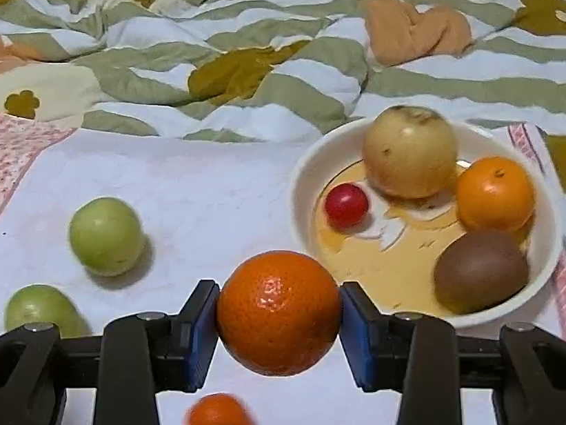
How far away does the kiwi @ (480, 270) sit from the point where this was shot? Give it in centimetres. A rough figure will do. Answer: Looks like 30 cm.
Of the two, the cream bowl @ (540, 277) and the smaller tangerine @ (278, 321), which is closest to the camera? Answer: Pretty sure it's the smaller tangerine.
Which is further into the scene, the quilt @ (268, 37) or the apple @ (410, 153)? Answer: The quilt is deeper.
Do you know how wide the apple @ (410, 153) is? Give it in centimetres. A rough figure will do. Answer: Just about 7 cm.
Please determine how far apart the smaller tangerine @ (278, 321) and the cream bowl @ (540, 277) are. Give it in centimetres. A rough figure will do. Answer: Estimated: 24 cm.
